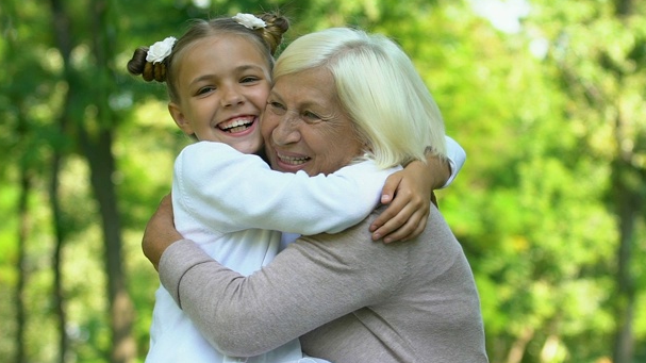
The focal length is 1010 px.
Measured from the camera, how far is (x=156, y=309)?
9.22 feet

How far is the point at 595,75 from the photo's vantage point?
13.0 m

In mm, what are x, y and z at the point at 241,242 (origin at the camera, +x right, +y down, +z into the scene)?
(-215, 159, 2667)

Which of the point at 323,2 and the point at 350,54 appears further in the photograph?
the point at 323,2

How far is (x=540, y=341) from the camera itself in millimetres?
26569

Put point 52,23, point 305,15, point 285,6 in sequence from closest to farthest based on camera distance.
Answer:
point 285,6
point 305,15
point 52,23

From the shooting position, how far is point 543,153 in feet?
69.5

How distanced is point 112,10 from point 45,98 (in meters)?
11.9

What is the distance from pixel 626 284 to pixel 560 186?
10.7 ft

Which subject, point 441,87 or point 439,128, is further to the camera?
point 441,87

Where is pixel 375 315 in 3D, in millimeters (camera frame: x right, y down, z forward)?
(134, 346, 2614)

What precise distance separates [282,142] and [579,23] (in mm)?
10508

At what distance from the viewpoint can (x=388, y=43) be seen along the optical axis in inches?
111

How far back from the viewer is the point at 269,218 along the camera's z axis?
2495 mm

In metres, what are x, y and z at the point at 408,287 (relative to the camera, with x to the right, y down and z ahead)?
(0.22, 0.27, 2.58)

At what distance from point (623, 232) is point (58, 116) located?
32.1 feet

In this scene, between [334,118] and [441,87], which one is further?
[441,87]

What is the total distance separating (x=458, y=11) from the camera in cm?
1263

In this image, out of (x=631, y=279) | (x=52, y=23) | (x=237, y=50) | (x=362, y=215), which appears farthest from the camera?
(x=631, y=279)

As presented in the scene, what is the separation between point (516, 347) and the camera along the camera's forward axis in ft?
86.3

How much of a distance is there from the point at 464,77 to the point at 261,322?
14760mm

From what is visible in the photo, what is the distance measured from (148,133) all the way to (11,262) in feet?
27.3

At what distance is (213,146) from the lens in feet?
8.63
